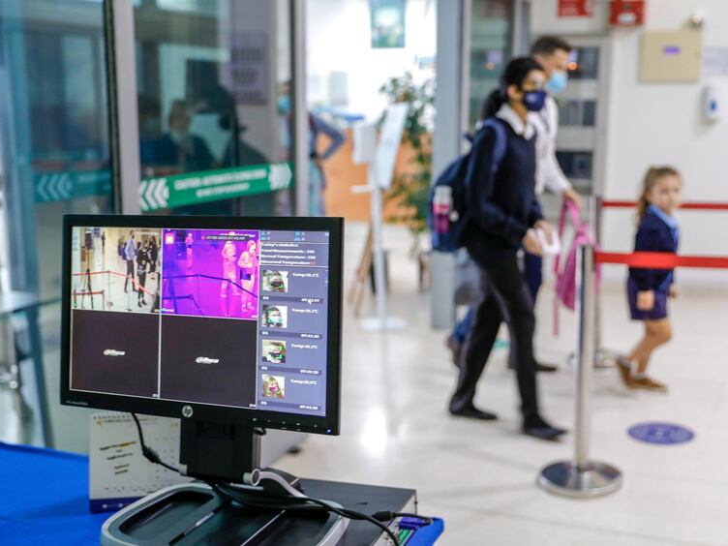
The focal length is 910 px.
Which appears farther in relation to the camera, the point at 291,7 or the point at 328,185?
the point at 328,185

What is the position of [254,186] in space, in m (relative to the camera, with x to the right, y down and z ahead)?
(-0.45, -0.35, 3.71)

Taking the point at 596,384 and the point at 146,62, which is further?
the point at 596,384

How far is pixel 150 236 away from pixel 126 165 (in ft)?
4.84

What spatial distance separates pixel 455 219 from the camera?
12.8 feet

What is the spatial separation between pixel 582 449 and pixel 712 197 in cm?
421

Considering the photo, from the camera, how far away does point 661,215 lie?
4.31m

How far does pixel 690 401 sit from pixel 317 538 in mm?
3394

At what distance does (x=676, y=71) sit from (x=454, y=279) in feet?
8.29

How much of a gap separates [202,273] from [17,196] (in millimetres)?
1471

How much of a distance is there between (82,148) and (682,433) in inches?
108

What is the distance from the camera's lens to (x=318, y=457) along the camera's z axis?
3722 millimetres

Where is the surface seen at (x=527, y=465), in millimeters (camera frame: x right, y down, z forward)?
(655, 771, 3629)

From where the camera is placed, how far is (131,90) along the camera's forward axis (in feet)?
9.63

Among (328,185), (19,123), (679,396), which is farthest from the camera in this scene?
(328,185)

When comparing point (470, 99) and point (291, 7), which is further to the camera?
point (470, 99)

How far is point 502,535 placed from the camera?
3022 millimetres

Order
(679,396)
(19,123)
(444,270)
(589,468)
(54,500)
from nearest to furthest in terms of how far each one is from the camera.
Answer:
1. (54,500)
2. (19,123)
3. (589,468)
4. (679,396)
5. (444,270)

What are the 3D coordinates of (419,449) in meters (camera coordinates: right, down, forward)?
(0.23, 0.74, 3.81)

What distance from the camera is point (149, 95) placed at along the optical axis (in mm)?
3100

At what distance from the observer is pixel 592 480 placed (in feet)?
11.1

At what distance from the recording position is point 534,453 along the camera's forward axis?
3.75m

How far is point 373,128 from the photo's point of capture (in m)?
5.80
